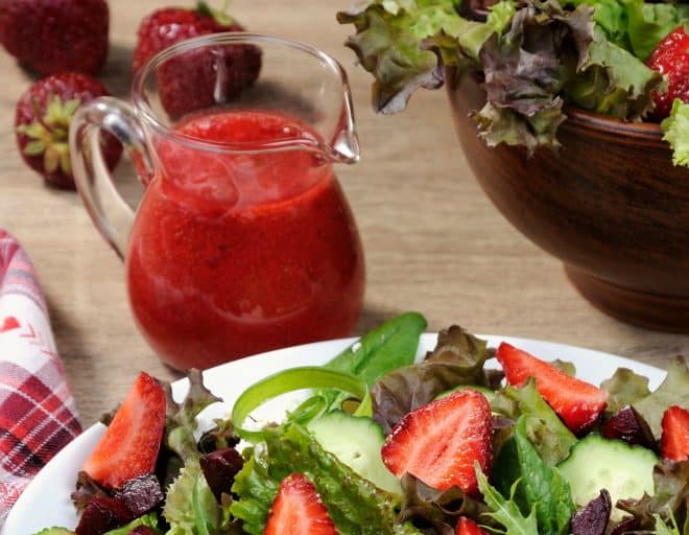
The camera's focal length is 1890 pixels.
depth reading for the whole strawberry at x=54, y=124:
0.722 m
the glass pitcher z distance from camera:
0.588 m
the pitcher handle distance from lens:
0.651 m
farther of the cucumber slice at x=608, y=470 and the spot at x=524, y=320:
The spot at x=524, y=320
